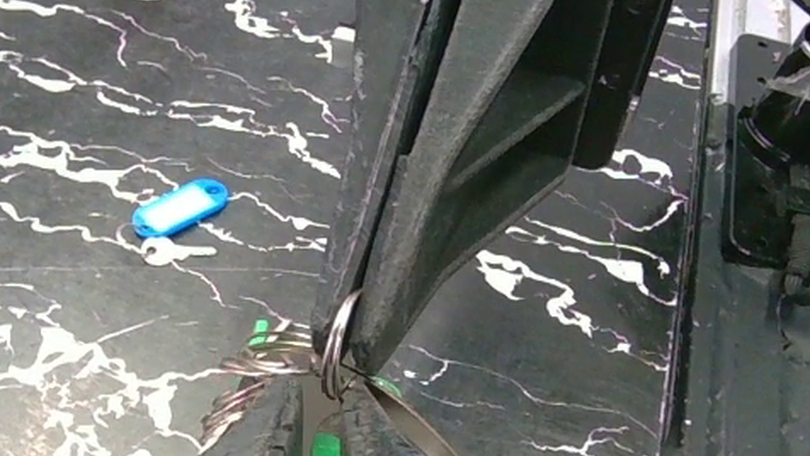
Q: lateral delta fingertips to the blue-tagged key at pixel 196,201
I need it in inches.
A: For the fingers to line up with the blue-tagged key at pixel 196,201, the hand should shift 2.4 in to the left.
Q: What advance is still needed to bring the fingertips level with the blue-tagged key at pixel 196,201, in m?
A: Along the gripper's pointing direction, the blue-tagged key at pixel 196,201 lies ahead of the fingertips by 0.178 m.
